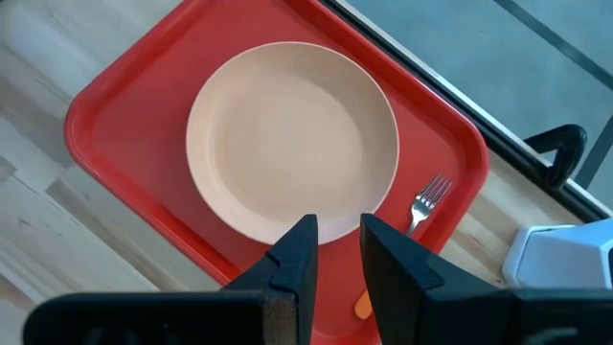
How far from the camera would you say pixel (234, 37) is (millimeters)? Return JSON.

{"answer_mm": 424}

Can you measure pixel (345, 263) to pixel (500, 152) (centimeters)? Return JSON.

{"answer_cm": 27}

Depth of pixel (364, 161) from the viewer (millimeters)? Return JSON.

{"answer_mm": 402}

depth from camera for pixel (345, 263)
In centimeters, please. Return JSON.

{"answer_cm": 38}

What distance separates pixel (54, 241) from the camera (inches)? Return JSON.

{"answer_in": 14}

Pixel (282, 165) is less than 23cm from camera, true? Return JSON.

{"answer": false}

